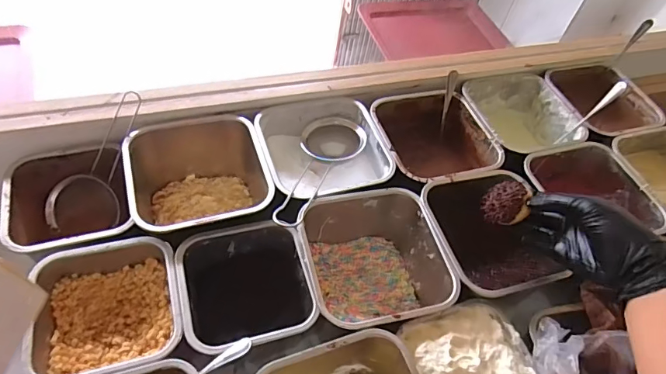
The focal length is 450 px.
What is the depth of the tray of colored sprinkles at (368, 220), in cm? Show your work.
Edge pixels: (308, 272), (443, 244)
True span ≈ 14.5 cm
Apparent span = sqrt((443 - 308)^2 + (272 - 244)^2) = 138 px
Distance from the camera = focal length * true span / apparent span = 450 * 14.5 / 138 = 47.3 cm
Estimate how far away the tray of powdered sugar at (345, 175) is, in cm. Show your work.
Edge pixels: (266, 159), (379, 134)
True span ≈ 13.7 cm
Apparent span = sqrt((379 - 266)^2 + (159 - 134)^2) = 116 px
Distance from the camera = focal length * true span / apparent span = 450 * 13.7 / 116 = 53.1 cm
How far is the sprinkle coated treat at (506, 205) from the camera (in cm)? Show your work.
Edge pixels: (482, 197), (530, 197)
True span ≈ 4.9 cm
Apparent span = 530 - 482 = 48 px
Distance from the camera = focal length * true span / apparent span = 450 * 4.9 / 48 = 45.9 cm
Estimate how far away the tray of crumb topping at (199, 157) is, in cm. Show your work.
Edge pixels: (125, 189), (265, 158)
True span ≈ 16.0 cm
Apparent span = sqrt((265 - 125)^2 + (189 - 158)^2) = 143 px
Distance from the camera = focal length * true span / apparent span = 450 * 16.0 / 143 = 50.3 cm
